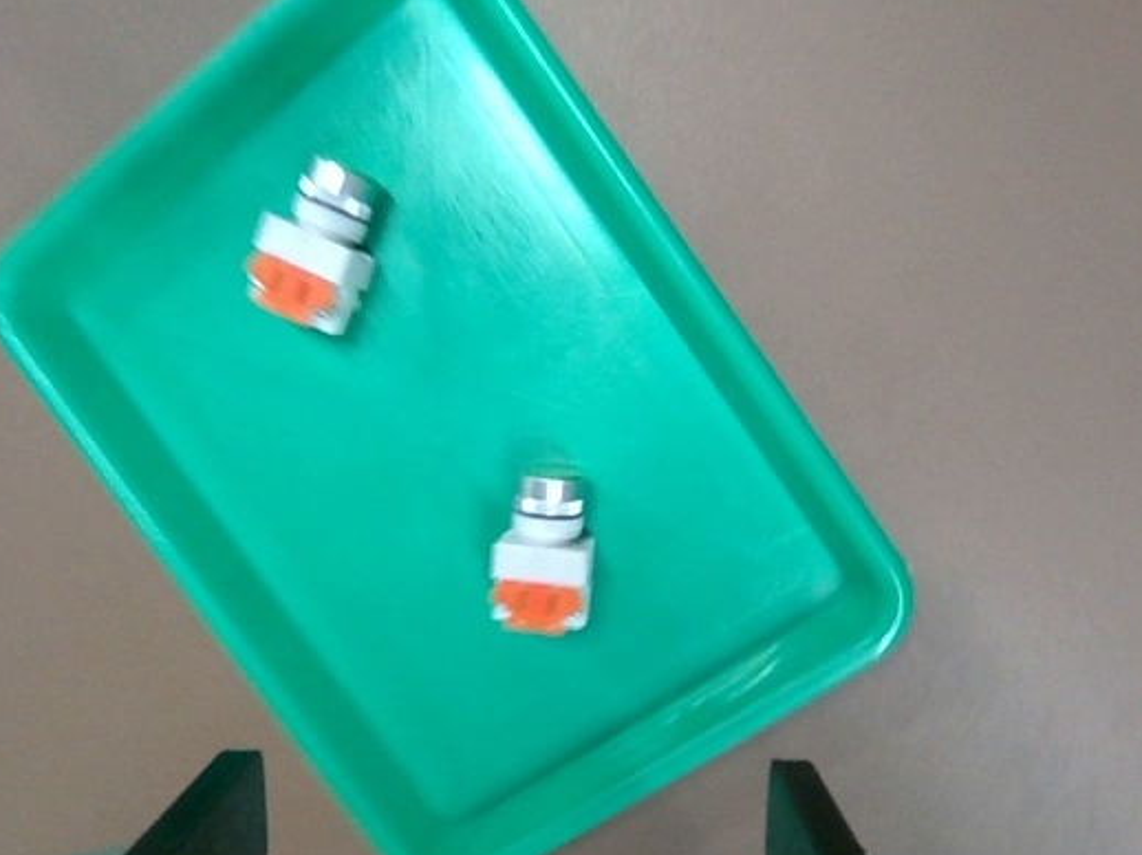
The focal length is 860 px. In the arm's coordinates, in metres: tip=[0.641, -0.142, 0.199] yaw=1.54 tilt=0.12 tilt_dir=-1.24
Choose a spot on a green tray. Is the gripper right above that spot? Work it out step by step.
Green tray: pixel (316, 481)
Going straight down, the gripper lands at: (600, 569)
Offset right in the image ≈ -0.124 m
Offset up in the image ≈ 0.039 m
Image right, in the arm's axes = (cos(yaw), sin(yaw)) = (cos(1.54), sin(1.54)) = (0.031, 1.000)
Image up, in the arm's axes = (-sin(yaw), cos(yaw)) = (-1.000, 0.031)
Move = offset right × image right + offset up × image up = -0.124 × (0.031, 1.000) + 0.039 × (-1.000, 0.031) = (-0.043, -0.123) m
Goal = tip + move = (0.641, -0.142) + (-0.043, -0.123) = (0.598, -0.265) m
Distance to move = √((-0.043)² + (-0.123)²) = 0.130 m
Lined up (within 0.02 m)? 0.130 ≥ 0.02, so no
